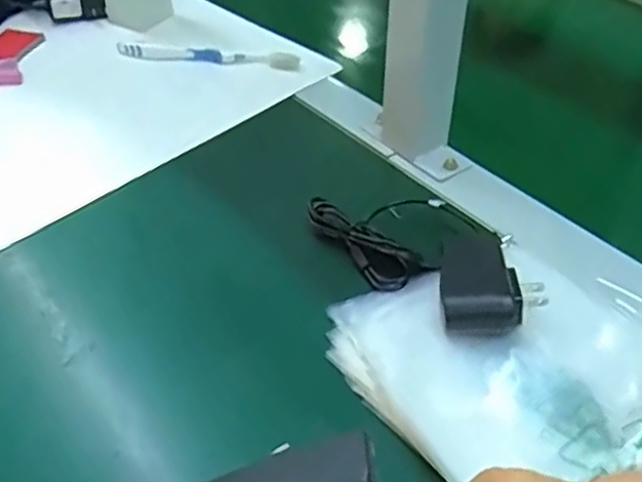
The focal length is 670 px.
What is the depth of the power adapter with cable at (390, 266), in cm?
44.6
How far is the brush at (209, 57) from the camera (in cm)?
67.6
